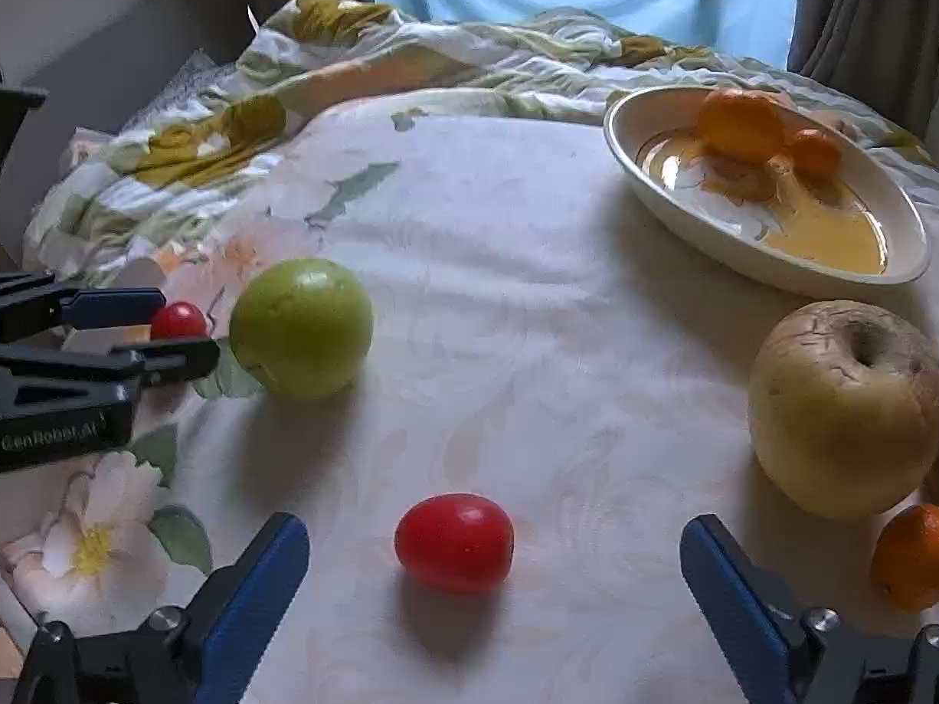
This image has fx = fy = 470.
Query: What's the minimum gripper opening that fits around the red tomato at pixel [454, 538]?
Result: 3.3 cm
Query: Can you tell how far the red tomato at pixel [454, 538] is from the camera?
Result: 12.2 cm
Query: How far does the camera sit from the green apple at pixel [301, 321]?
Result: 14.6 cm
